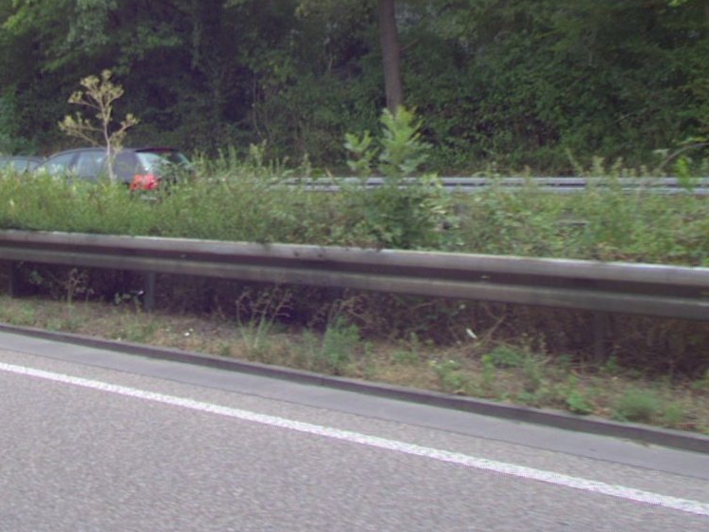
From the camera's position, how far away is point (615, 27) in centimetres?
2328

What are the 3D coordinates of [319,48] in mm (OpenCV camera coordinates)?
(-1096, -6757, 30335)

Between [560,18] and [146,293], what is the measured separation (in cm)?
1773

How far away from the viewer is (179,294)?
9.11 meters

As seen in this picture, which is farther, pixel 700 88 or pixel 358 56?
pixel 358 56

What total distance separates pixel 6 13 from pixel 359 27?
12671 mm

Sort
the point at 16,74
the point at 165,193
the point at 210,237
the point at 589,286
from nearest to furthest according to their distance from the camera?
the point at 589,286, the point at 210,237, the point at 165,193, the point at 16,74

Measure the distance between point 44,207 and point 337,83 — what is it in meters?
19.5

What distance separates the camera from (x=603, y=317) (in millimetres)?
6962

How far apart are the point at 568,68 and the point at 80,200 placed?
17571 millimetres

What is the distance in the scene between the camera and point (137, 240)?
814 centimetres

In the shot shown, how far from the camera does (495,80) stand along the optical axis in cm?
2464

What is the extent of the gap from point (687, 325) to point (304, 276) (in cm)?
256

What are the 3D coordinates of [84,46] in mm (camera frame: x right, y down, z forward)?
(-9163, -7264, 31021)

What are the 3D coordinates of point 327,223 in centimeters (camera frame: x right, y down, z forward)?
(-23, -33, 781)

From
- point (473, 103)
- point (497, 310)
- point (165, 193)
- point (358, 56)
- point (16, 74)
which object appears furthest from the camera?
point (16, 74)

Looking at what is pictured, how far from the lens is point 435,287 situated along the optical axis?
22.3ft

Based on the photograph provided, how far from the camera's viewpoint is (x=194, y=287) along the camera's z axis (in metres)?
8.81

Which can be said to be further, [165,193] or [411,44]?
[411,44]

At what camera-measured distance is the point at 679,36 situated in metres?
24.2

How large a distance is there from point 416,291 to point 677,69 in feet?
56.7

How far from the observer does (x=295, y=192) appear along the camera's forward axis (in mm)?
8236

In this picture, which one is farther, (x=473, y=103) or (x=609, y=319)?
(x=473, y=103)
